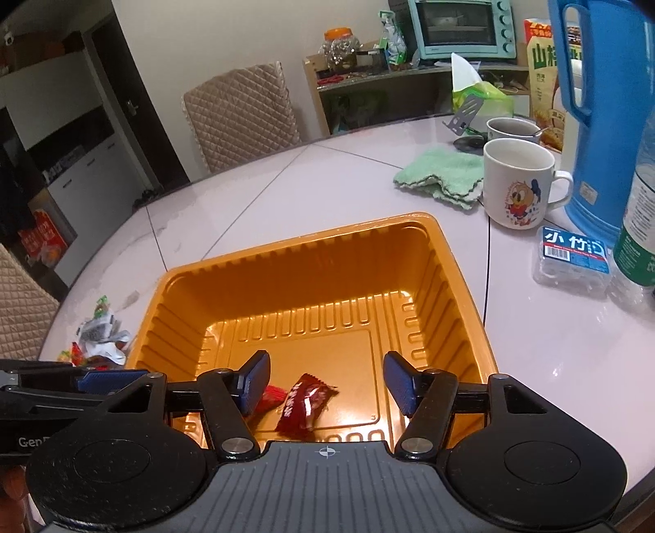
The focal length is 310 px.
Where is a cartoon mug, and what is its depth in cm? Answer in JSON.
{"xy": [519, 169], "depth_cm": 24.1}
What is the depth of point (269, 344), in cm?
28.1
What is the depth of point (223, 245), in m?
0.426
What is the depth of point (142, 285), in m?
0.418
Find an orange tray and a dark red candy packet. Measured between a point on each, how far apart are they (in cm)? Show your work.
Orange tray: at (330, 300), depth ≈ 29.6 cm
Dark red candy packet: at (308, 397), depth ≈ 21.8 cm
Gap across the image ≈ 7.0 cm
Depth gap = 29.6 − 21.8 = 7.8 cm
Total distance = √(gap across the image² + depth gap²) = √(7.0² + 7.8²) = 10.5 cm
